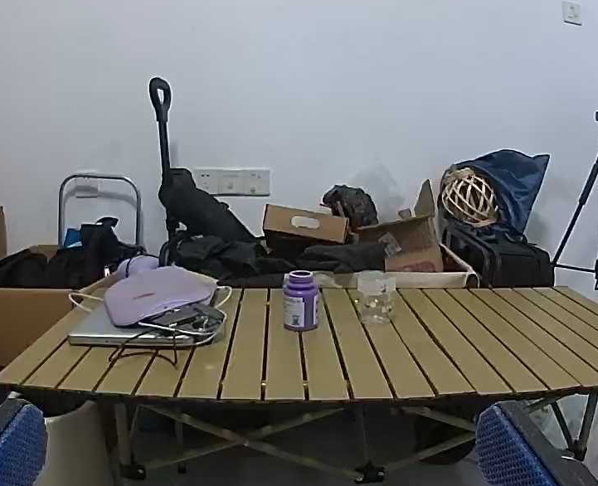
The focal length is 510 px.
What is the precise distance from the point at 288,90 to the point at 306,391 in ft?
3.865

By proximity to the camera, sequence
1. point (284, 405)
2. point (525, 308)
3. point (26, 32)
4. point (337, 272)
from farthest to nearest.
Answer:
point (26, 32) > point (337, 272) > point (525, 308) > point (284, 405)

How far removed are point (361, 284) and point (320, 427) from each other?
271mm

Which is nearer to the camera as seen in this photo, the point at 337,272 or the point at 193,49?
the point at 337,272

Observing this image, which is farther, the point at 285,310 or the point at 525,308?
the point at 525,308

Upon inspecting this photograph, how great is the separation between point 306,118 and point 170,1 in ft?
2.022

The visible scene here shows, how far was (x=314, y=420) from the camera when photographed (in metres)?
0.786

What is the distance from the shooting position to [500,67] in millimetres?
1650

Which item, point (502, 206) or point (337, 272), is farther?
point (502, 206)

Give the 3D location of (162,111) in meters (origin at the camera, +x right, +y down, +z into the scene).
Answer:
(-0.379, -0.373, 1.374)

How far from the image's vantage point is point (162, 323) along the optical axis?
79.6cm

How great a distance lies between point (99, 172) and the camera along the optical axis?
162.3cm

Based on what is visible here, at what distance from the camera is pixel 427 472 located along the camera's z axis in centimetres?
121.5

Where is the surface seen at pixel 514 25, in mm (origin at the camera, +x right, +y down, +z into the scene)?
(798, -794, 1633)

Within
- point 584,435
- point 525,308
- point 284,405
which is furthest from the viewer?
point 525,308

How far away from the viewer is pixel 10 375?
2.152 ft

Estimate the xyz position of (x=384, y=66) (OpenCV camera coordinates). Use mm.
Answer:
(291, -589, 1629)

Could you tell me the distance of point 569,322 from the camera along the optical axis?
92.6 cm

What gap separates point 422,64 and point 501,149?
404 millimetres

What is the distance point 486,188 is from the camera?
1.548 metres

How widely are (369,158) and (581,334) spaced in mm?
974

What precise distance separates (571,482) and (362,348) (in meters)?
0.758

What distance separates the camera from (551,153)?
5.570ft
